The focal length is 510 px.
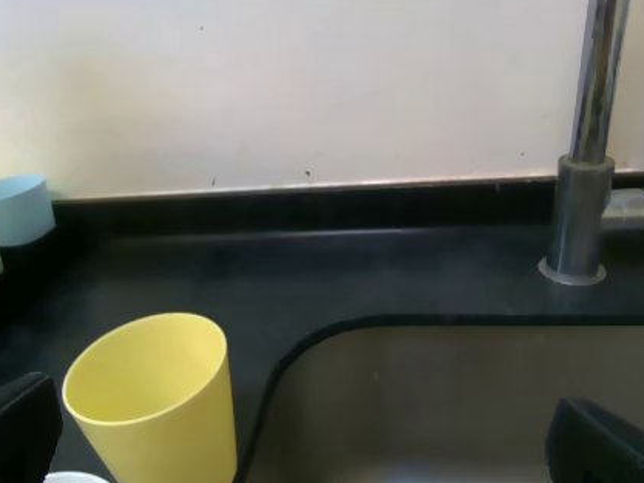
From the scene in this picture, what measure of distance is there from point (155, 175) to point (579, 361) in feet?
1.402

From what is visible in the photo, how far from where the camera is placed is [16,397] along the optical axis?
0.085 meters

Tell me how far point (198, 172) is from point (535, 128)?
1.092 ft

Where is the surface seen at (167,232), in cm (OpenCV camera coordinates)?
(-16.4, -1.0, 53.0)

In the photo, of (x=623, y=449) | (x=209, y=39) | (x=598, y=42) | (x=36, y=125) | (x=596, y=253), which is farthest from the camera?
(x=36, y=125)

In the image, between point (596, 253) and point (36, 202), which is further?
point (36, 202)

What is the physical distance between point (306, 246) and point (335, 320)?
11.7 centimetres

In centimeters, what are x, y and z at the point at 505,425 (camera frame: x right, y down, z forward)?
(12.0, 12.0, 33.6)

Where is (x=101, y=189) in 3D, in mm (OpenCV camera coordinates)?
(-245, -58, 550)

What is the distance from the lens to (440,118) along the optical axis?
0.478 meters

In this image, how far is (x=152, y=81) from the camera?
490 millimetres

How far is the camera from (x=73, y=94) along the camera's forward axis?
50.5 centimetres

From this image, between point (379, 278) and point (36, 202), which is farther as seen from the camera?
point (36, 202)

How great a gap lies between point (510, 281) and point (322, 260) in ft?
0.514

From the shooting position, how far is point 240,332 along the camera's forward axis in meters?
0.377

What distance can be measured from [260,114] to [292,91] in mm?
40

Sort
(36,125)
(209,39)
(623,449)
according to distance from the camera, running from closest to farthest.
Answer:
(623,449) < (209,39) < (36,125)

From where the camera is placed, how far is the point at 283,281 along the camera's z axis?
42.9 centimetres

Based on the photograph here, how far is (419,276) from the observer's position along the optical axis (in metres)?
0.413

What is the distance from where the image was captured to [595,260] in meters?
0.388

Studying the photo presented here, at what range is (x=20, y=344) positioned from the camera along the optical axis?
39.3cm

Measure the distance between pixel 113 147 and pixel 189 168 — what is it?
84 mm
